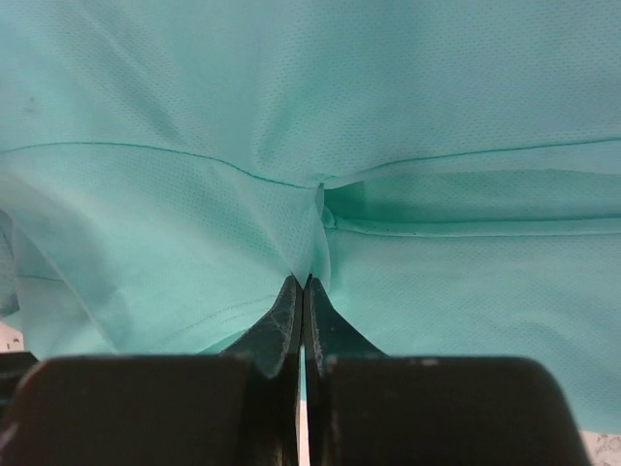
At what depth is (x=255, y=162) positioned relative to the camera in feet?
0.479

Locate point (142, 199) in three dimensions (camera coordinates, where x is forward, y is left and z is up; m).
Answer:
(0.165, 0.073, 0.015)

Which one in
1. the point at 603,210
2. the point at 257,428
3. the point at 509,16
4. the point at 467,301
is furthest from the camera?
the point at 467,301

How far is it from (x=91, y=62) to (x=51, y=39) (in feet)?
0.051

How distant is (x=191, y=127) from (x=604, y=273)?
0.172 m

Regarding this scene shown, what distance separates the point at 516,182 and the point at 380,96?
0.061 metres

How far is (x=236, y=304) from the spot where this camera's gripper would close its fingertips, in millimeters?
48

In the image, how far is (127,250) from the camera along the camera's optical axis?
182 mm

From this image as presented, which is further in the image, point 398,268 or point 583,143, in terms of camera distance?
point 398,268

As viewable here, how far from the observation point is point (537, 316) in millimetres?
158

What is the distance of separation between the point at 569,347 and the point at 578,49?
116 millimetres

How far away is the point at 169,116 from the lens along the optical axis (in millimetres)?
152

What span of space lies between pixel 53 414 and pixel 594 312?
18.3cm

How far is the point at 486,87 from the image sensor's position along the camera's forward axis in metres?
0.127

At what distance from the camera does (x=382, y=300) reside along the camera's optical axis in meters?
0.170

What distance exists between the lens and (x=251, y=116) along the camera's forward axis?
0.461 ft

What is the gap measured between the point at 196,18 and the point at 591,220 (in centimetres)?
16.2

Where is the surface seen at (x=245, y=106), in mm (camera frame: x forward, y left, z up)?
(140, 23, 47)

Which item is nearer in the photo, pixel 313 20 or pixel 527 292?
pixel 313 20

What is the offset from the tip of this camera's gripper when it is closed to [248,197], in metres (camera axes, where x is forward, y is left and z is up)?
(0.002, 0.022, 0.035)

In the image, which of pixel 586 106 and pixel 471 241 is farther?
pixel 471 241

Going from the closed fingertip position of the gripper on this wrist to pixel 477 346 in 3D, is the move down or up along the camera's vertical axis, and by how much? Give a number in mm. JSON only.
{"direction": "down", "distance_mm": 29}

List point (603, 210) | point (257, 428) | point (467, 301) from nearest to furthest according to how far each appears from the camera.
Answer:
point (257, 428), point (603, 210), point (467, 301)

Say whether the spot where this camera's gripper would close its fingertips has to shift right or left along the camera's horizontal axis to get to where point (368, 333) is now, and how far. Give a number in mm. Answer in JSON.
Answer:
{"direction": "right", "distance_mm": 30}

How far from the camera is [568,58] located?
12.0 centimetres

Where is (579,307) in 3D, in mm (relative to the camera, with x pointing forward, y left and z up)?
(152, -110, -30)

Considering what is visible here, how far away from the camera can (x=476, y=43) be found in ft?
0.399
